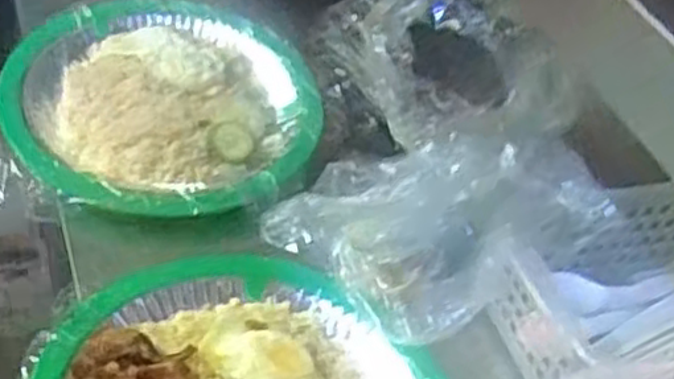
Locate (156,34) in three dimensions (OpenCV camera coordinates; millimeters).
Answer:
(-156, -134, 757)

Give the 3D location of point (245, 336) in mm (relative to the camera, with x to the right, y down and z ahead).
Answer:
(-58, 92, 549)

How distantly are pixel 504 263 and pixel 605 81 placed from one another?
0.761 ft

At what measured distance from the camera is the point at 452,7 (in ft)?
2.548

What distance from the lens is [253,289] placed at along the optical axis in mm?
593

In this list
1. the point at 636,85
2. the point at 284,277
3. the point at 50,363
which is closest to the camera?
the point at 50,363

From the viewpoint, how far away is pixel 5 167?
62.8 centimetres

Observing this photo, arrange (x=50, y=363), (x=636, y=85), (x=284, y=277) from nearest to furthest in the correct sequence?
1. (x=50, y=363)
2. (x=284, y=277)
3. (x=636, y=85)

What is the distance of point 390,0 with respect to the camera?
0.785 meters

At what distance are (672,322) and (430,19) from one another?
12.19 inches

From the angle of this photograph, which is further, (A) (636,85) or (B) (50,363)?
(A) (636,85)

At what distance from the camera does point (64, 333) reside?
52.8 cm

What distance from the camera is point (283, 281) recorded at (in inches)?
23.52

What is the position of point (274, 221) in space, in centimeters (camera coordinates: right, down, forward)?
(-4.4, 2.2, 61.3)

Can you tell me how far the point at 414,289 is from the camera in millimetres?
616

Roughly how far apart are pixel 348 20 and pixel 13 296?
96.4 cm

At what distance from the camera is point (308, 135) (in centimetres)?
68.4

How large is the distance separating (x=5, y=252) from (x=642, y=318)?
1220 mm

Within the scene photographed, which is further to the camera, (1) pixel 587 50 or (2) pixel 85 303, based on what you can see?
(1) pixel 587 50

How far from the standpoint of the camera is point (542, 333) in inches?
22.88

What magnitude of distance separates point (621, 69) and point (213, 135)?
313mm

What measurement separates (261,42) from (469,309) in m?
0.326

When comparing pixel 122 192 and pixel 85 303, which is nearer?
pixel 85 303
